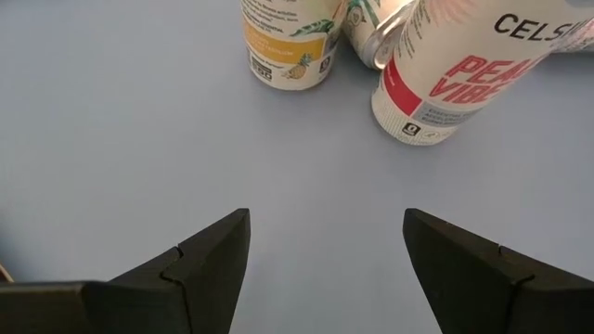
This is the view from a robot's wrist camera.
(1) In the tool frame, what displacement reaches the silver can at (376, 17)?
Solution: Right: 3.2cm, then up: 7.9cm, then forward: 9.0cm
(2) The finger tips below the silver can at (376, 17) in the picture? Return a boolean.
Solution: True
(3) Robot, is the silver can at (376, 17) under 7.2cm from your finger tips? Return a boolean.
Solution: False
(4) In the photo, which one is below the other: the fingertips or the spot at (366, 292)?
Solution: The spot at (366, 292)
